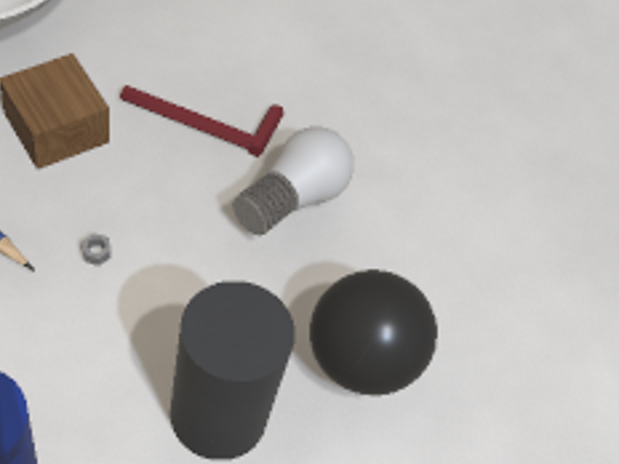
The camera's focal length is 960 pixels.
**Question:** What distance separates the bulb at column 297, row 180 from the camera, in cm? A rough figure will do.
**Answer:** 34 cm

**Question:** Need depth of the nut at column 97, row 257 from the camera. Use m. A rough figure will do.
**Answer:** 0.33 m

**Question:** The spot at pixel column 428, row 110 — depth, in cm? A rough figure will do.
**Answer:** 40 cm

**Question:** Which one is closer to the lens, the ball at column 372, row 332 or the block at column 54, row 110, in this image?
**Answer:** The ball

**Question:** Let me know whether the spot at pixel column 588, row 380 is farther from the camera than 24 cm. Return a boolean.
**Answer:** True

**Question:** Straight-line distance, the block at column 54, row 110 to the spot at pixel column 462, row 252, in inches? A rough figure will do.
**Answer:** 6 in

